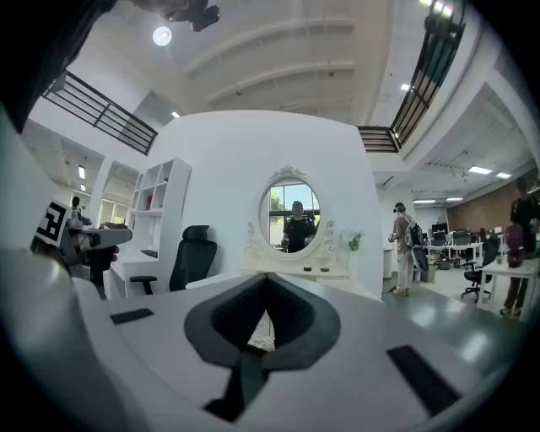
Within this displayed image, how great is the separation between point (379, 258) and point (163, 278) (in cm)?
188.2

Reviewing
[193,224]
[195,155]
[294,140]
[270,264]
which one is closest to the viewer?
[270,264]

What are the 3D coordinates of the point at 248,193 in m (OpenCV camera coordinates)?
(-0.181, -0.168, 1.075)

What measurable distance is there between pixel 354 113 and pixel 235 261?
5585mm

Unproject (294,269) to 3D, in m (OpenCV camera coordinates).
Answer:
(0.166, 0.369, 0.785)

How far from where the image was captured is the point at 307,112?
3816 mm

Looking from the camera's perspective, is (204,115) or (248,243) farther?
(204,115)

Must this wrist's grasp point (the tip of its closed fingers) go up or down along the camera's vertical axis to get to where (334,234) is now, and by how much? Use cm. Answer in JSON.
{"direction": "down", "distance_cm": 9.4}

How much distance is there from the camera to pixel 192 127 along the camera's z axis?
5.679 ft

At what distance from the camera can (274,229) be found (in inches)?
38.59

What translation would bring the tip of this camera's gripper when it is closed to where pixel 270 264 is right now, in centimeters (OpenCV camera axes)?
(1.3, 31.6, 77.2)

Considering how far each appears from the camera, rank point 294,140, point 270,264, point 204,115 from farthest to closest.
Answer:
point 204,115, point 294,140, point 270,264

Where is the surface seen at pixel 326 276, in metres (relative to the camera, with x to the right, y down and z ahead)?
(0.329, 0.368, 0.662)

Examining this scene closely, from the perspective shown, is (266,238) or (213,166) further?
(213,166)

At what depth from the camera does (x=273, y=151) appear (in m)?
1.093

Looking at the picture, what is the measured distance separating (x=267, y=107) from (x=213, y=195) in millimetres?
4465

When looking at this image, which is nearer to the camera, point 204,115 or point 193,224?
point 193,224

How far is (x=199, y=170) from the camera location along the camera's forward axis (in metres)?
1.373

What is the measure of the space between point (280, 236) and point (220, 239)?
53.6cm

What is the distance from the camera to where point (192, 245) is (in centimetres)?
104.5

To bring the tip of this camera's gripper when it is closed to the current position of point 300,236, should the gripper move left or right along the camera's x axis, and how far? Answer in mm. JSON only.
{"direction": "right", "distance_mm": 235}

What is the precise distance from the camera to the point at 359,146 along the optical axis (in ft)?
2.893

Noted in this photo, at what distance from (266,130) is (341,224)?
1.147 meters

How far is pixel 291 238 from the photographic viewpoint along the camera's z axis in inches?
36.61

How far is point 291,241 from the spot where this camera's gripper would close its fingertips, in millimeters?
850

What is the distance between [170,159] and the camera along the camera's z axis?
1225 mm

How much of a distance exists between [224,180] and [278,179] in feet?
1.807
